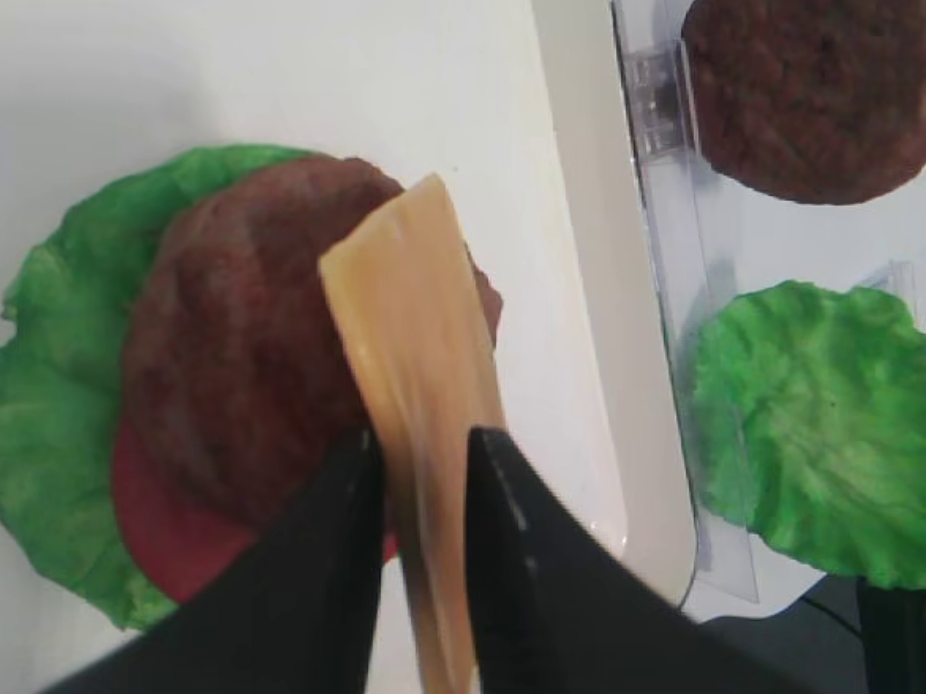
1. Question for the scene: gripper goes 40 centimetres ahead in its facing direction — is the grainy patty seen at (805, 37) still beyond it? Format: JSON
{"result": false}
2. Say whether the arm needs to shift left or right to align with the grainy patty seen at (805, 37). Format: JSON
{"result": "right"}
